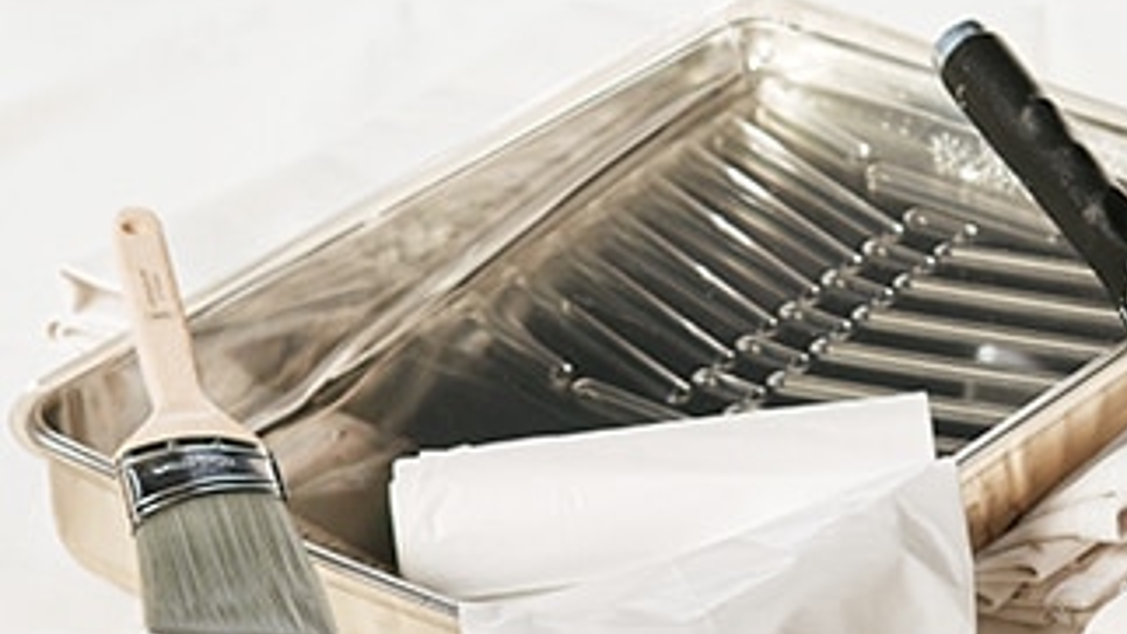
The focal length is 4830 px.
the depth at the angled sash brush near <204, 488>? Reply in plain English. Maybe 179 cm.
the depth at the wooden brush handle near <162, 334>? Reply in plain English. Maybe 189 cm.
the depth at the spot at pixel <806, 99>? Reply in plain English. Maybe 217 cm.
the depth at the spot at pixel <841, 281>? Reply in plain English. Maybe 203 cm.
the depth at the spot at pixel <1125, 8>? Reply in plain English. Maybe 242 cm.
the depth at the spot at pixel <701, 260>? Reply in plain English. Maybe 204 cm.
